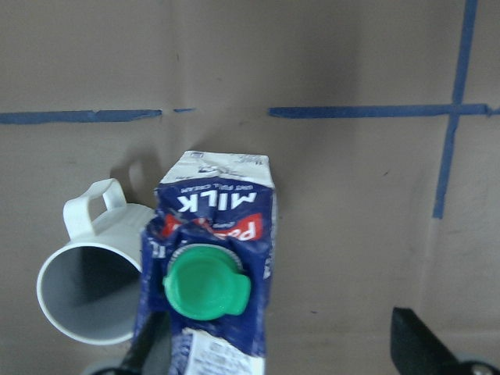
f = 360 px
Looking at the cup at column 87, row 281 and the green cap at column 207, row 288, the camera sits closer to the green cap.
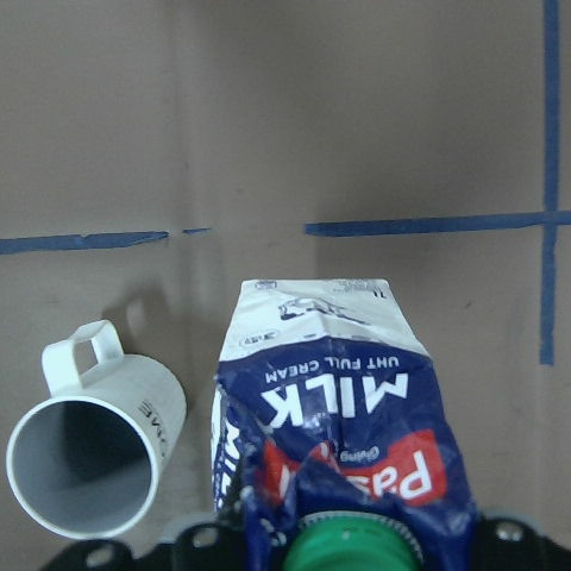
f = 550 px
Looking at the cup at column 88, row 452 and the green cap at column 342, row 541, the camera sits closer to the green cap.
